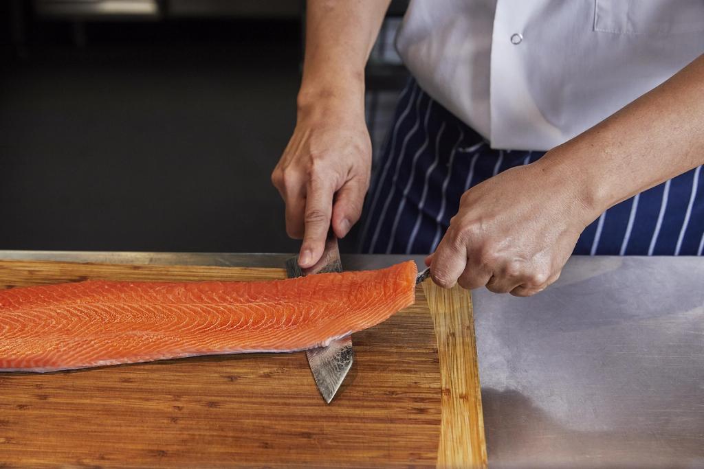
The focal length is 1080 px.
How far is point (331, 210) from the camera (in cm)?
115.5
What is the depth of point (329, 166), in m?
1.153
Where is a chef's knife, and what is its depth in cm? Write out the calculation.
Position in the image: (336, 349)
Endpoints: (331, 233), (331, 400)
Size in pixels = 400 - 233 = 167 px
Physical size: about 17.0 cm
Depth = focal length * physical size / size in pixels = 1080 * 17.0 / 167 = 109.9 cm
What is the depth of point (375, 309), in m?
1.117
